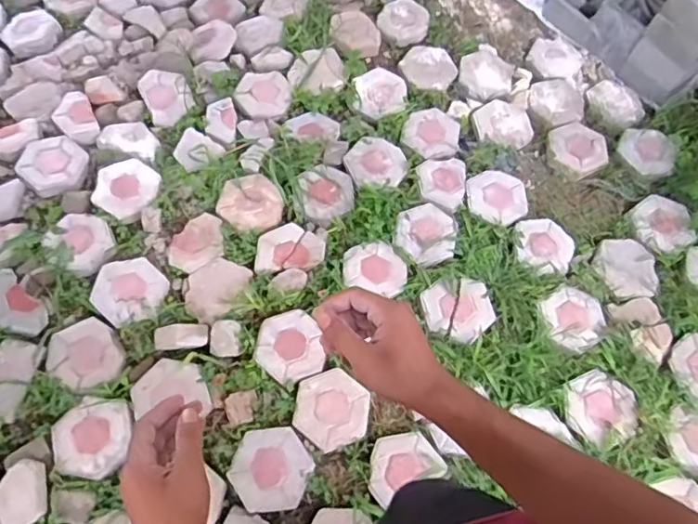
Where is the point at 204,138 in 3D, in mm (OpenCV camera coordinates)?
(-480, -409, 1806)

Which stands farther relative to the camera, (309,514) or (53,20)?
(53,20)

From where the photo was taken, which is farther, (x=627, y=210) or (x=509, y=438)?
(x=627, y=210)

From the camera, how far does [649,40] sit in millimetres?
1879

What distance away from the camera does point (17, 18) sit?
2.046 metres

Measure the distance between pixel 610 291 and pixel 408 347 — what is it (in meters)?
1.412

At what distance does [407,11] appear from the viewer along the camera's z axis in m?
2.036

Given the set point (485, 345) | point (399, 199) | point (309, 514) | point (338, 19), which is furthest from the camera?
point (338, 19)

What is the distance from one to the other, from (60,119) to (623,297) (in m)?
1.916

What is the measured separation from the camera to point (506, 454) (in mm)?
447

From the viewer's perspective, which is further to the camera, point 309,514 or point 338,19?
point 338,19

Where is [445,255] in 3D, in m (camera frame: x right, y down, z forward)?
(0.303, -0.019, 1.698)

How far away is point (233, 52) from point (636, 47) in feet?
4.739

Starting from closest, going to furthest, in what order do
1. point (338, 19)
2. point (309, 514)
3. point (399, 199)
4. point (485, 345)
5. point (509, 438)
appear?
1. point (509, 438)
2. point (309, 514)
3. point (485, 345)
4. point (399, 199)
5. point (338, 19)

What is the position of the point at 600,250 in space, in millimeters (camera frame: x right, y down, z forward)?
(788, -36, 1705)

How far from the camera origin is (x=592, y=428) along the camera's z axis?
1489 millimetres

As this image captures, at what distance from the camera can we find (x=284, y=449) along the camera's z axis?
1.383 m

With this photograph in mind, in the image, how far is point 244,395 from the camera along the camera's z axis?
149.5 cm

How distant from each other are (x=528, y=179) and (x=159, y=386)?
4.418 ft

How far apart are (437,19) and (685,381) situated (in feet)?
4.881

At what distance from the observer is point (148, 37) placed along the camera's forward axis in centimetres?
199.2

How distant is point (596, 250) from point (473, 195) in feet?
1.368

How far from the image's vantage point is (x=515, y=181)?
1.788 meters
